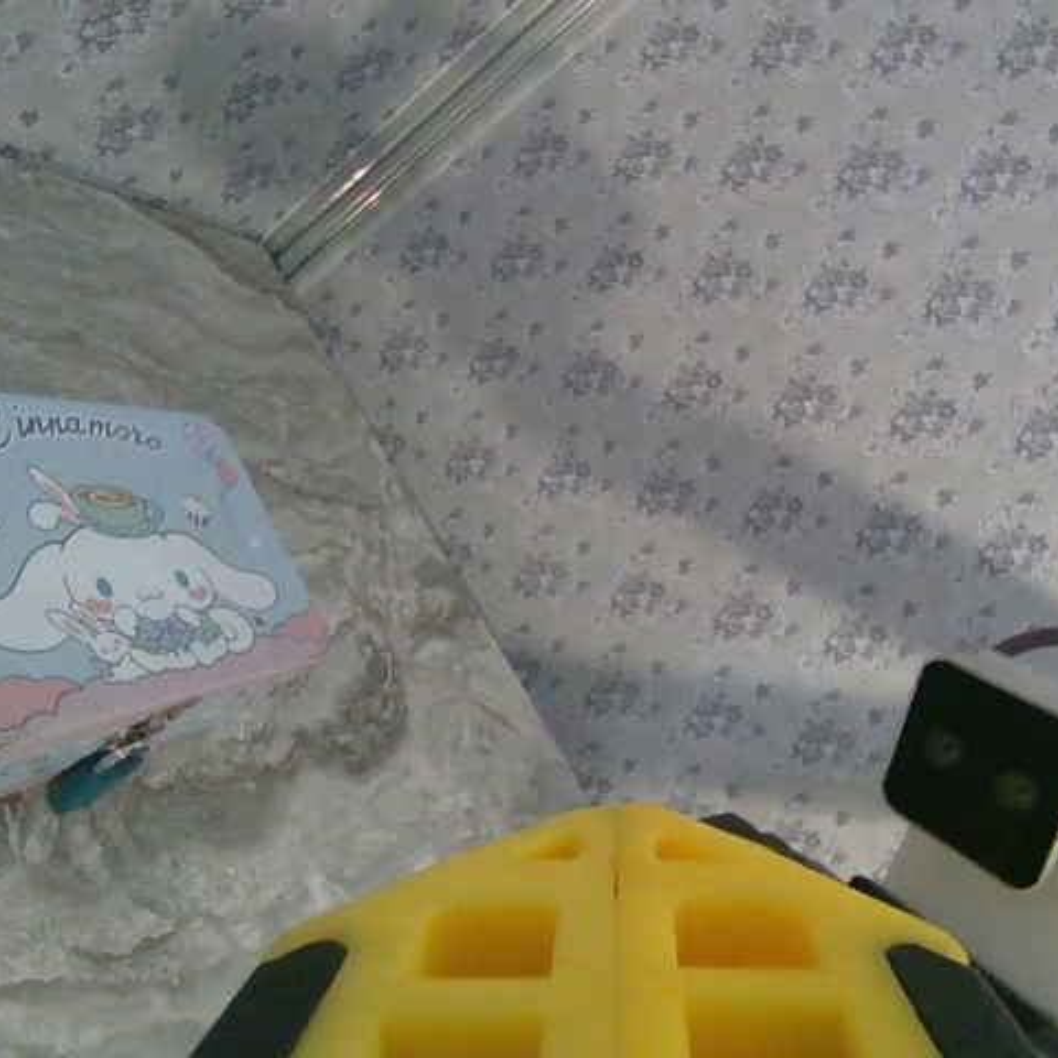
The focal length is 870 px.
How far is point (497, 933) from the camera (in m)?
0.071
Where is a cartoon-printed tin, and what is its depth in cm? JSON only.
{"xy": [89, 567], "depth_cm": 30.3}
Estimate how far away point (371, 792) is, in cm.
47.0
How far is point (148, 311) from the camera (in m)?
0.539
